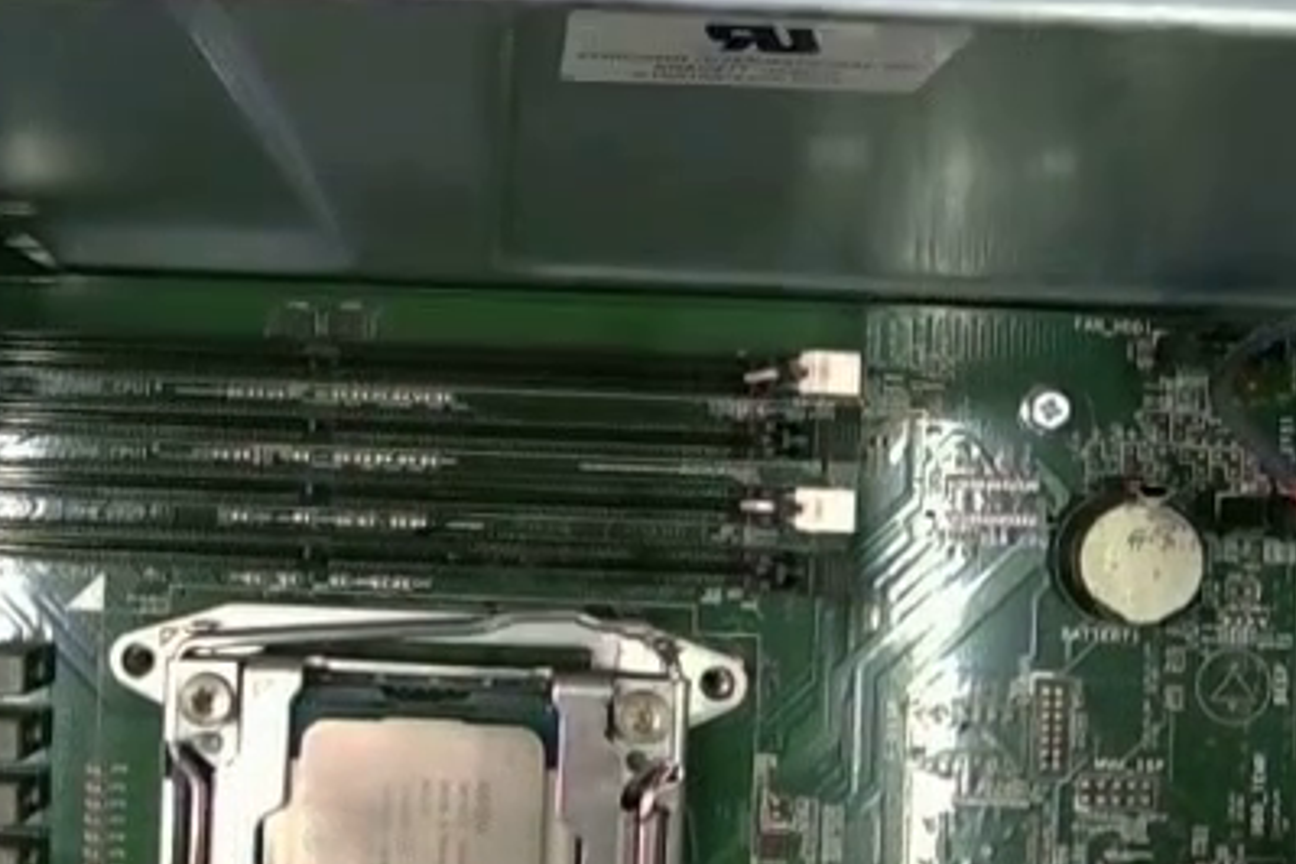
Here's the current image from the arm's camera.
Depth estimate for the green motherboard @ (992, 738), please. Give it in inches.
8.2 inches
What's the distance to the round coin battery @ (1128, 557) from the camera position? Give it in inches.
8.0 inches
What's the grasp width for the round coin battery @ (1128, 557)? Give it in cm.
2.3 centimetres
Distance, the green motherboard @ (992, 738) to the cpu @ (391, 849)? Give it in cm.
9.9 centimetres
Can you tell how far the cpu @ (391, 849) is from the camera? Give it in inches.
7.9 inches
